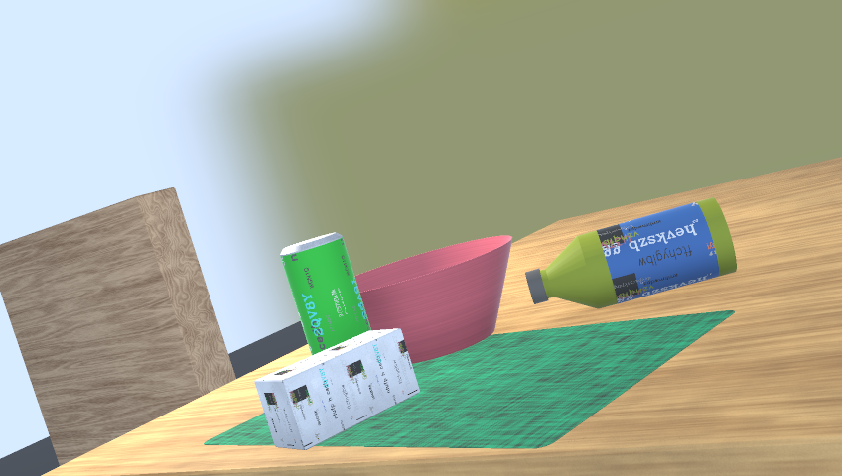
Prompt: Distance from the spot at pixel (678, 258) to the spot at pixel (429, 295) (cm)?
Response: 21.1 cm.

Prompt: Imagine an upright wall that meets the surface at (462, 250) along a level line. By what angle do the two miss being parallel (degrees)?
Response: 26 deg.

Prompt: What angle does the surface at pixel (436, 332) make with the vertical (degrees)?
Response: 27 deg.

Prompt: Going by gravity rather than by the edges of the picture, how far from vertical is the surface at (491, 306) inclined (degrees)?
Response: 28 deg.

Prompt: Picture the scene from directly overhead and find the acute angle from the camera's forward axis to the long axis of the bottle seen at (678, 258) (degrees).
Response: 82 deg.

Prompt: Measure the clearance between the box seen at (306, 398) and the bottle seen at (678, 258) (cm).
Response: 15.3 cm.

